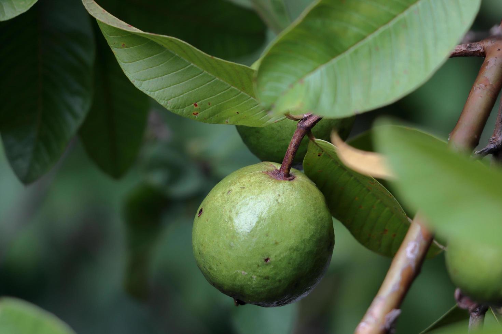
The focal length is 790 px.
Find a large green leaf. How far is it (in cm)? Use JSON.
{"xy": [113, 116], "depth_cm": 47.6}
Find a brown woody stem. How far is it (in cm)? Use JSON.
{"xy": [295, 145], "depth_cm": 32.2}
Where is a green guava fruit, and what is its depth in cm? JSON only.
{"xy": [263, 236], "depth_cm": 30.7}
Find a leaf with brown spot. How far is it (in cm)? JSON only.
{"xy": [357, 201], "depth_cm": 34.2}
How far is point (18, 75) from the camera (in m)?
0.413
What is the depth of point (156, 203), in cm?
63.1
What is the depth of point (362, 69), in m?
0.282
